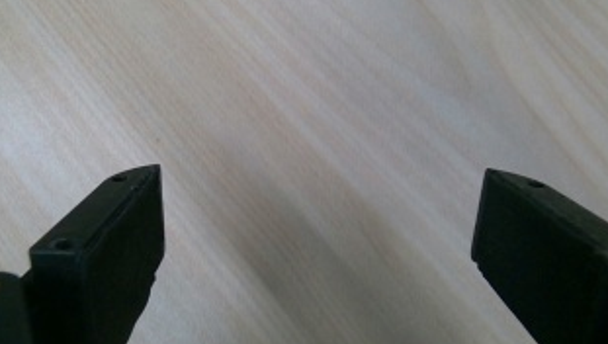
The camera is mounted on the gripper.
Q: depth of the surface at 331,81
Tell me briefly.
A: In this image, the depth of the surface at 331,81 is roughly 14.2 centimeters.
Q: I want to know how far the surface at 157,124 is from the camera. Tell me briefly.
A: The surface at 157,124 has a depth from the camera of 13.8 centimeters.
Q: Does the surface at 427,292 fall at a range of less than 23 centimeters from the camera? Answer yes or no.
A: Yes
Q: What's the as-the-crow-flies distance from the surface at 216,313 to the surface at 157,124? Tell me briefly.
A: Going straight from the surface at 216,313 to the surface at 157,124 covers 6.4 centimeters.
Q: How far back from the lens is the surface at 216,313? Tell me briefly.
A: In this image, the depth of the surface at 216,313 is roughly 13.5 centimeters.
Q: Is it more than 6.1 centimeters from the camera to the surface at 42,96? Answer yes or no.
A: Yes
